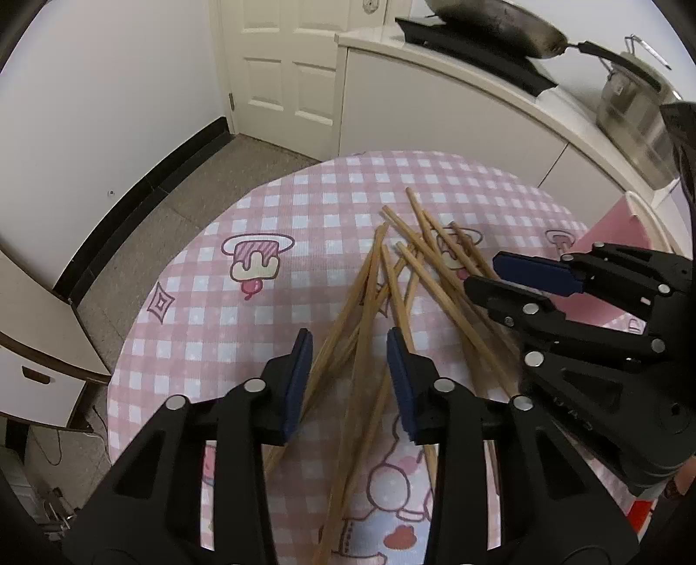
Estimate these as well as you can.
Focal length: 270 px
Question: How far off is the pink checked tablecloth @ (260, 208) from whoever took this picture in millimetres? Number only.
Answer: 204

Question: How far off is the door @ (278, 65) from whoever took this picture in millimetres? Number only.
Answer: 895

Question: How far off is the spot at (550, 270) from whoever took this picture in millimetres? Number only.
Answer: 113

Question: How far off is the white counter @ (435, 87) from whoever took this picture in millimetres? Number only.
Answer: 326

Question: How far off is the spot at (301, 353) from whoever took this picture in millimetres? Number only.
Answer: 99

